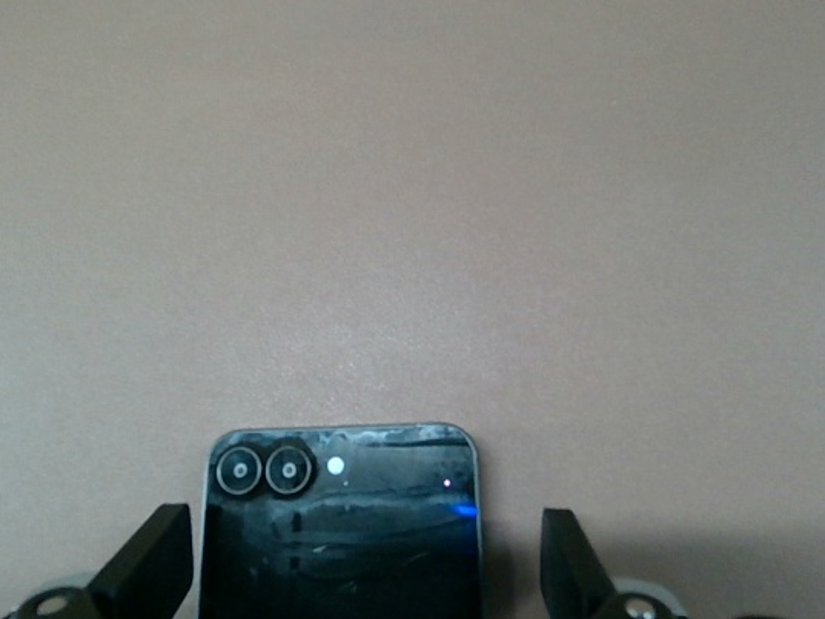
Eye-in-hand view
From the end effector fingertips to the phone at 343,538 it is 2 cm.
